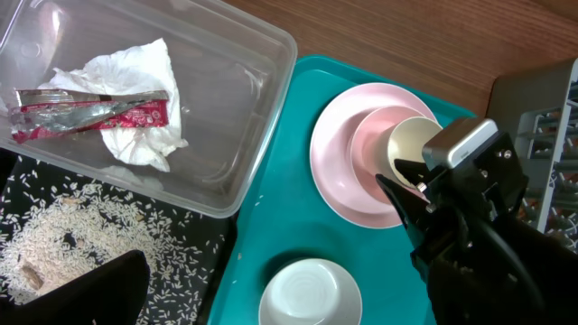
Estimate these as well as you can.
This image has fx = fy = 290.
Lateral shift needed to align the end effector with the teal tray at (292, 229) in millimeters?
=> 3 millimeters to the right
Tell the distance of the fingers tips to the pink plate at (354, 204). Report lengths in millimeters.
=> 298 millimeters
tcp to the teal tray at (292, 229) along the approach axis, how far
Report lengths in millimeters.
=> 230 millimeters
